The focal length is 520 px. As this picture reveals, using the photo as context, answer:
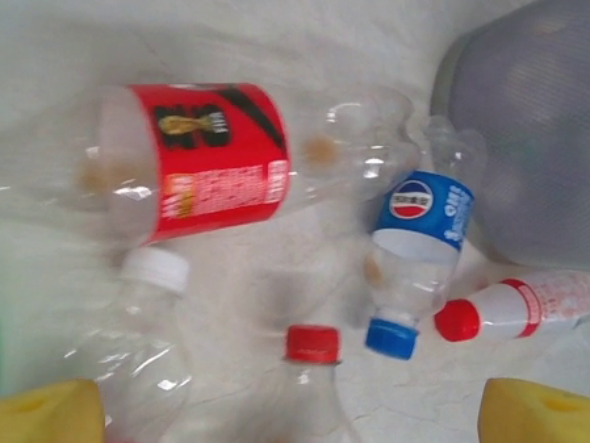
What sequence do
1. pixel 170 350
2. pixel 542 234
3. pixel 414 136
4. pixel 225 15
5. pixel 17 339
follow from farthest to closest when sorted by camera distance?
pixel 414 136 > pixel 542 234 > pixel 225 15 > pixel 170 350 > pixel 17 339

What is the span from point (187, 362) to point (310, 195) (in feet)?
0.410

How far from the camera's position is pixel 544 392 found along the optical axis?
3.32 inches

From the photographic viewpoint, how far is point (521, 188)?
34.8 cm

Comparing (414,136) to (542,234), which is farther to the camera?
(414,136)

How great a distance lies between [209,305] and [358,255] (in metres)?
0.115

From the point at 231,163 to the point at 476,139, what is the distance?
213 millimetres

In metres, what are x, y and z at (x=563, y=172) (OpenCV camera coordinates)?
(0.168, -0.030, 0.323)

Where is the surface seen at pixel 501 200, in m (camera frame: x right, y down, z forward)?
(0.145, -0.015, 0.364)

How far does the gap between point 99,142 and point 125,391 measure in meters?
0.122

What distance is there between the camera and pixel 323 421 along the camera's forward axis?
0.281m

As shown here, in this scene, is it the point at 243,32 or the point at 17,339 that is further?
the point at 243,32

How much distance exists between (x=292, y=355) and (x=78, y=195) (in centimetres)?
13.6

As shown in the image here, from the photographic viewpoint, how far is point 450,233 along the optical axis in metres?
0.315

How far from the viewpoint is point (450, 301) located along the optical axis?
39.1cm

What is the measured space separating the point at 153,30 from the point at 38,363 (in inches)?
6.90

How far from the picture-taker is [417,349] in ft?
1.252

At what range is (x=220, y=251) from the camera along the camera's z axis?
11.38 inches

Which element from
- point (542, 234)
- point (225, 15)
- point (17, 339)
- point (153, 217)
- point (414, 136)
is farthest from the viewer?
point (414, 136)

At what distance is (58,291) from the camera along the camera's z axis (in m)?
0.237

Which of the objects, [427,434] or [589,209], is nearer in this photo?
[589,209]

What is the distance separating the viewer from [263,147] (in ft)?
0.737

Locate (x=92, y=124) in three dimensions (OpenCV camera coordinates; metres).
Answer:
(-0.099, -0.048, 0.250)
